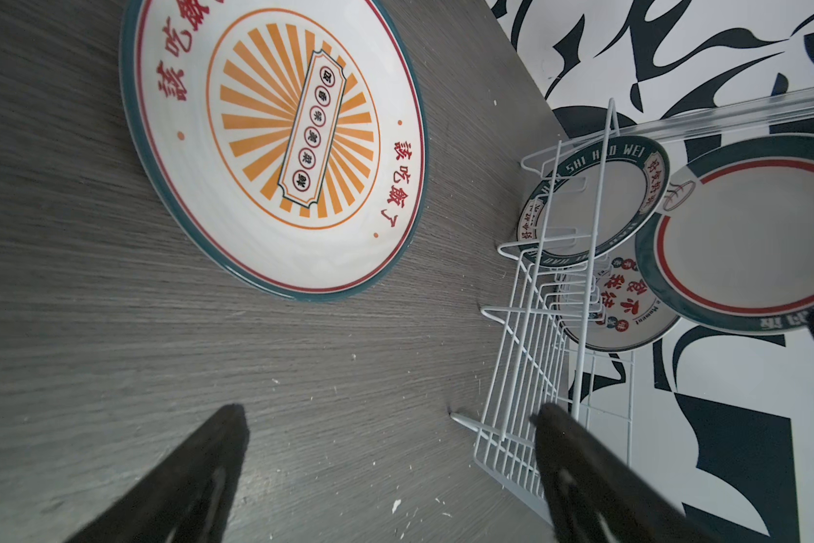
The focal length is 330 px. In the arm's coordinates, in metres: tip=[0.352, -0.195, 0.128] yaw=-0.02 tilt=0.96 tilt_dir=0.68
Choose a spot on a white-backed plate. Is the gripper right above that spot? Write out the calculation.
White-backed plate: at (268, 87)
Spot straight below the gripper: (218, 356)
Offset right in the picture ≈ 0.019 m
Offset up in the picture ≈ 0.142 m
Picture right, in the arm's axes = (cos(yaw), sin(yaw)) = (cos(-0.02), sin(-0.02)) = (1.000, -0.020)
Picture up, in the arm's axes = (-sin(yaw), cos(yaw)) = (0.020, 1.000)
Move = offset right * picture right + offset up * picture up = 0.019 * (1.000, -0.020) + 0.142 * (0.020, 1.000) = (0.022, 0.142) m
Goal = tip + move = (0.352, -0.195) + (0.022, 0.142) = (0.374, -0.053) m
Distance to move = sqrt(0.022^2 + 0.142^2) = 0.144 m
Lined up (within 0.02 m)? 0.144 >= 0.02, so no
